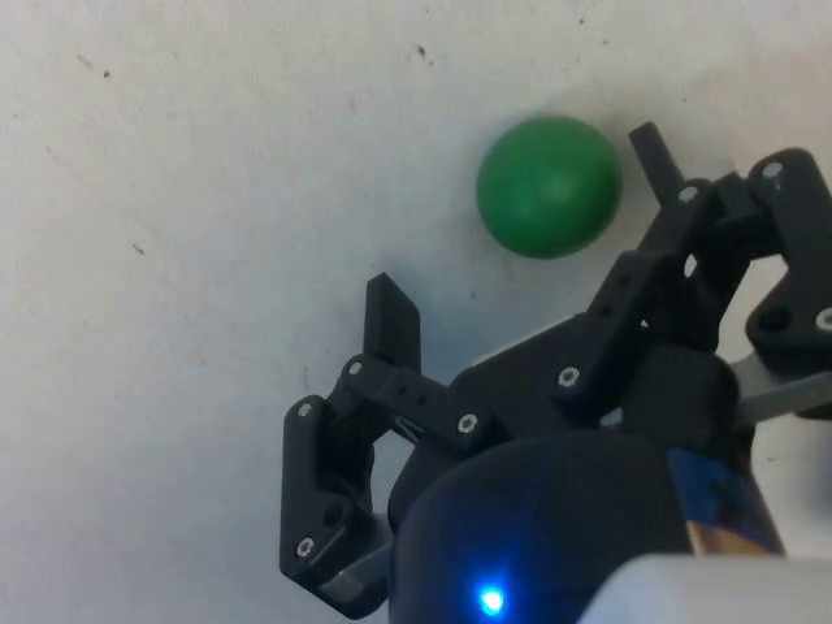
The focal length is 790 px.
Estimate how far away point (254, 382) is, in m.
0.330
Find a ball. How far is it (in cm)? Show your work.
Location: (546, 187)
Endpoints: (476, 187), (620, 187)
Size in the image = 620 - 476 = 144 px
Physical size ≈ 4.2 cm
Depth = focal length * physical size / size in the image = 790 * 4.2 / 144 = 23.0 cm
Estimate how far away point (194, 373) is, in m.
0.327
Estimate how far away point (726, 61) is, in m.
0.237
